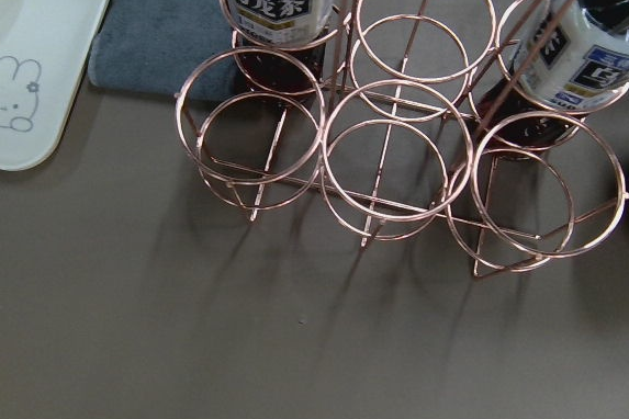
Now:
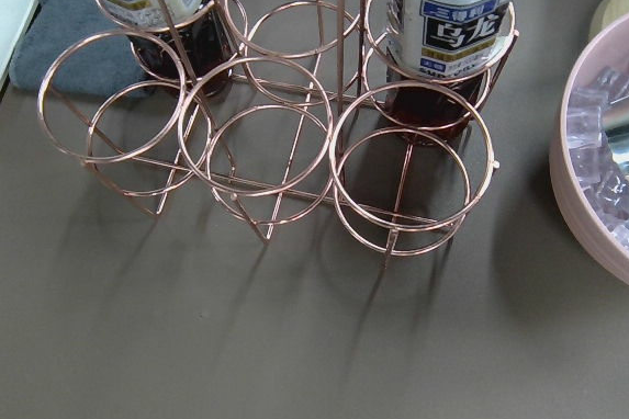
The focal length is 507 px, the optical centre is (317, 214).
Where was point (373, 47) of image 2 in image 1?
[507, 77]
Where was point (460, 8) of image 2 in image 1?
[628, 57]
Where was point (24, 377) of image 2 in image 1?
[126, 383]
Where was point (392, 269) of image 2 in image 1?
[481, 279]
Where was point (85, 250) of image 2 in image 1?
[179, 256]
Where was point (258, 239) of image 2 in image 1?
[352, 248]
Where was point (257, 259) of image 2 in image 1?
[352, 267]
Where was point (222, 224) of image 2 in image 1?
[315, 232]
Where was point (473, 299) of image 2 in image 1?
[557, 308]
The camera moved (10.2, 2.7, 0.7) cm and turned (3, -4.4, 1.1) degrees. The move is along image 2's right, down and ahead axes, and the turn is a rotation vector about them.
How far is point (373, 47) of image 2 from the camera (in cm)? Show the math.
Match in image 1: (507, 77)
Lens distortion: small
With the camera's turn undone = (507, 77) rotated by (-3, 4.4, -1.1) degrees = (547, 97)
Shift in x = 547 - 373 = 174 px
Pixels from centre = 547 - 317 = 230 px
Depth = (focal length * move right - pixels from centre * move ahead) / shift = (507 * 10.2 - 230 * 0.7) / 174 = (5171.4 - 161) / 174 = 5010.4 / 174 = 28.8 cm
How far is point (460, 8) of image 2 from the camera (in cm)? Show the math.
Match in image 1: (628, 57)
Lens distortion: small
With the camera's turn undone = (628, 57) rotated by (-3, 4.4, -1.1) degrees = (676, 72)
Shift in x = 676 - 460 = 216 px
Pixels from centre = 676 - 317 = 359 px
Depth = (focal length * move right - pixels from centre * move ahead) / shift = (507 * 10.2 - 359 * 0.7) / 216 = (5171.4 - 251.3) / 216 = 4920.1 / 216 = 22.8 cm
